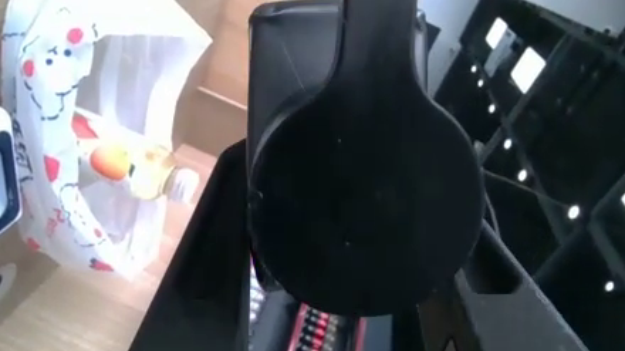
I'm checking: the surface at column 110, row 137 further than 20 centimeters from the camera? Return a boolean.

true

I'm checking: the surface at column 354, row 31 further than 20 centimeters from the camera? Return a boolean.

false

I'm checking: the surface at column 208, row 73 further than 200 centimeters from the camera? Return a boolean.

false

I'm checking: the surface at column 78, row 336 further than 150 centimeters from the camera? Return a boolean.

false

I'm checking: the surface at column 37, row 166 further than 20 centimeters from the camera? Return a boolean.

true

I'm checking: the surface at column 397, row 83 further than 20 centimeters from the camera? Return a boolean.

false

